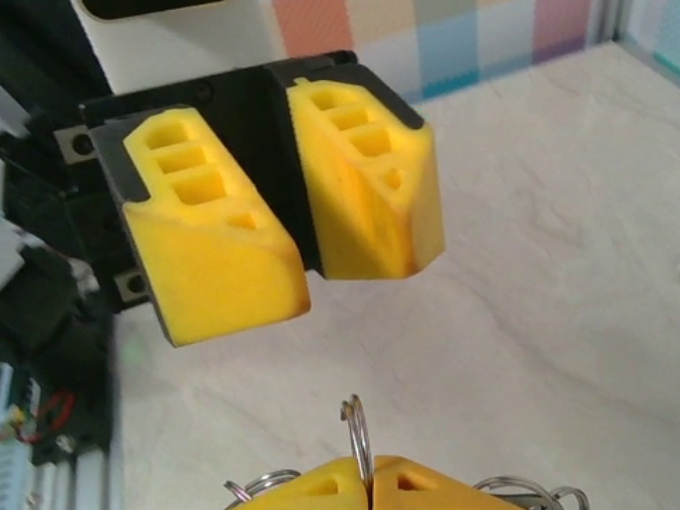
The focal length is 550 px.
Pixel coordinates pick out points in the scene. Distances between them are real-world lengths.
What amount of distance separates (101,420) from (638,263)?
0.51 metres

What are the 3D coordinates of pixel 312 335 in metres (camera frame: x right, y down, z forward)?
(-0.026, 0.076, 0.523)

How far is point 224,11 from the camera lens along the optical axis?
0.16m

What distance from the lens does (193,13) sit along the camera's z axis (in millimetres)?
153

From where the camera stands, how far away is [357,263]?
0.465 ft

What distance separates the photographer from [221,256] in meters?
0.11

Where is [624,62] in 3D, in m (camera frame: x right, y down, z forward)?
(0.378, -0.255, 0.727)

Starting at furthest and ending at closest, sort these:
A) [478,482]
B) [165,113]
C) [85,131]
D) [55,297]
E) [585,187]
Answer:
[585,187], [55,297], [478,482], [85,131], [165,113]

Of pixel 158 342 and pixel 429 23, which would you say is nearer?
pixel 158 342

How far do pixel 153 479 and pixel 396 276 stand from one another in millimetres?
413

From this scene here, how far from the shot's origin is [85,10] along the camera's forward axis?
0.14 metres

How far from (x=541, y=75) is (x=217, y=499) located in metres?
0.65

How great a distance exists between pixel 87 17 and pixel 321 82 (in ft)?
0.20

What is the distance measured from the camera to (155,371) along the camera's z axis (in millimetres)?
530

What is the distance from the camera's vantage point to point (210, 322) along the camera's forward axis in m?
0.12

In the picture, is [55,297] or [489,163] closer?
[55,297]

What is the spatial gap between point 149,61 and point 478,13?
70.0 centimetres

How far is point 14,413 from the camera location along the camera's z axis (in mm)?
518

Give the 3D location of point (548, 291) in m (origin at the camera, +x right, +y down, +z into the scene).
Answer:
(0.193, 0.034, 0.500)

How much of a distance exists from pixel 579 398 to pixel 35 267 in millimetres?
448

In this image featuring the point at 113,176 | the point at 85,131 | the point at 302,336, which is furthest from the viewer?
the point at 302,336

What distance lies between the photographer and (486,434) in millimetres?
420

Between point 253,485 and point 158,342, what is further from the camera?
point 158,342
